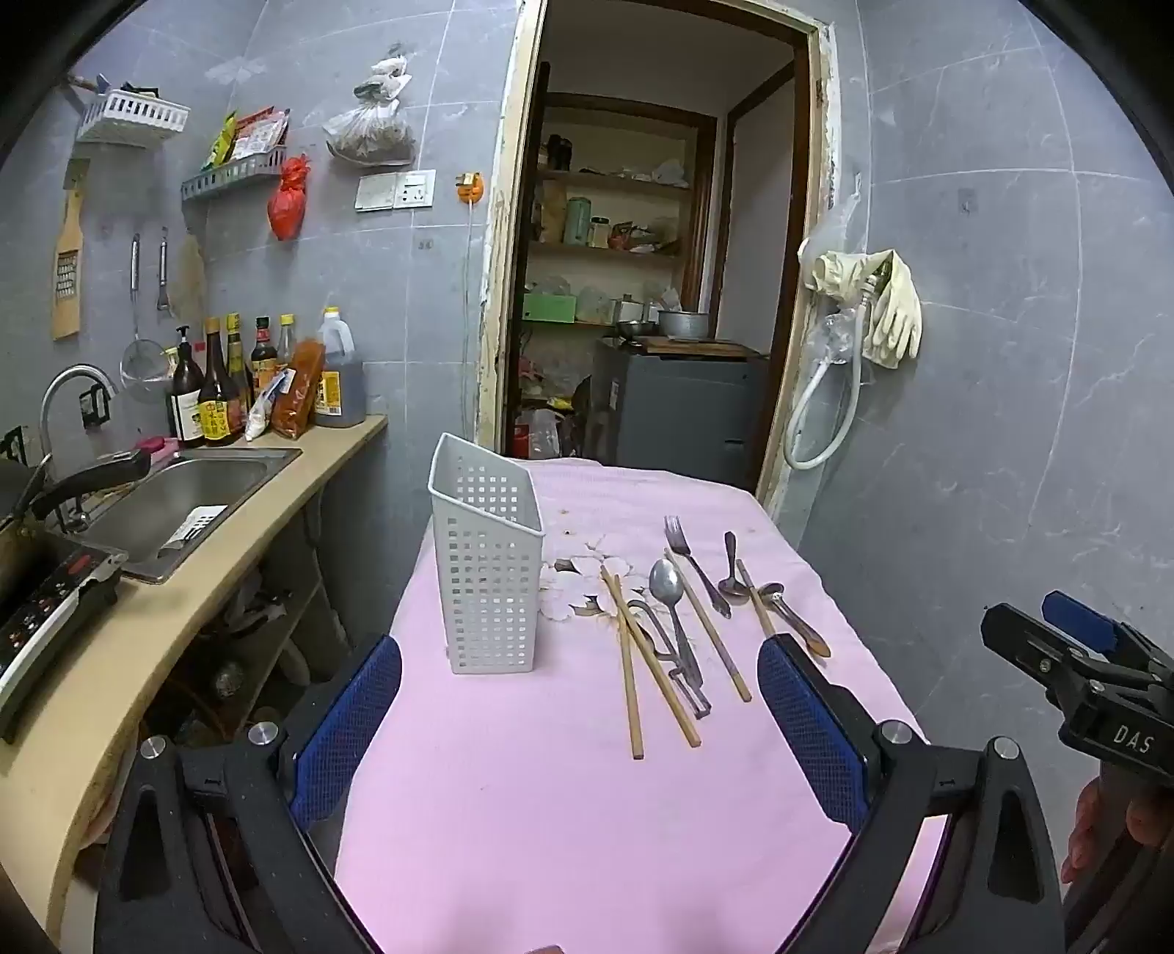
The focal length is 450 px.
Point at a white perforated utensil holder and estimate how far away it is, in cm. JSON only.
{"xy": [486, 521], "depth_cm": 28.3}
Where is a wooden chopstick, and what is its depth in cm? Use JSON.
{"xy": [613, 584], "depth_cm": 47.5}
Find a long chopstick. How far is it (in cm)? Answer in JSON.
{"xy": [739, 684], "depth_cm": 35.9}
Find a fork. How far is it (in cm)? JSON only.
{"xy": [674, 534], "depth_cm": 58.1}
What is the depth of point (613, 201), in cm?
183.2
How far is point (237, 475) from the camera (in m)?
0.672
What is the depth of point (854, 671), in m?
0.370
